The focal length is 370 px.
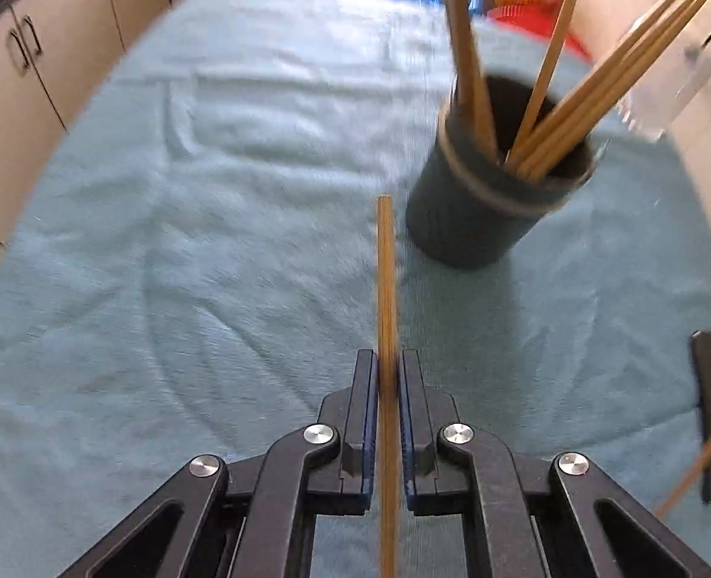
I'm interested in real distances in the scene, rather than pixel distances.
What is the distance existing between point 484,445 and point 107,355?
8.34 inches

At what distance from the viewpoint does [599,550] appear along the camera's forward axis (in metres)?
0.04

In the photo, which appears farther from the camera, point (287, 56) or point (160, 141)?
point (287, 56)

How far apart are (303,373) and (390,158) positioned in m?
0.17

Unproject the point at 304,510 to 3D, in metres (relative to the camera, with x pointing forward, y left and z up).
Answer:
(0.068, 0.012, -0.047)

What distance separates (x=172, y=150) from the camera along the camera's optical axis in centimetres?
24.6

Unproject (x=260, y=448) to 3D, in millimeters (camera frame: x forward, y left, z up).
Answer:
(182, 52, -86)

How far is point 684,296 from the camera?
253 millimetres

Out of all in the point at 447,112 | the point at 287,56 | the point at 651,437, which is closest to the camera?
the point at 447,112

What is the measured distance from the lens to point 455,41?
0.423ft

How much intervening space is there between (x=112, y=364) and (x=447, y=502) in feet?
0.66

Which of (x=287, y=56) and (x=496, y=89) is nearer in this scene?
(x=496, y=89)

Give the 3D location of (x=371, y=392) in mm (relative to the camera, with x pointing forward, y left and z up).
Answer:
(105, -4, -30)

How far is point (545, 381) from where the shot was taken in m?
0.21

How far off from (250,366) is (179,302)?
0.06m

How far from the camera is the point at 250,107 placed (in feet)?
0.89

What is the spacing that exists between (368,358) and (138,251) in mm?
180

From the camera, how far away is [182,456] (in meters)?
0.17

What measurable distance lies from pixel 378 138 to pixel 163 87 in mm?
209

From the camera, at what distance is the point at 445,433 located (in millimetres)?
82

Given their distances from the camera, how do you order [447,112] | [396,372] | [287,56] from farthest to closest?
[287,56], [447,112], [396,372]

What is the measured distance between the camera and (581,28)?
0.70 meters

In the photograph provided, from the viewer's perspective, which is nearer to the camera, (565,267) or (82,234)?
(82,234)
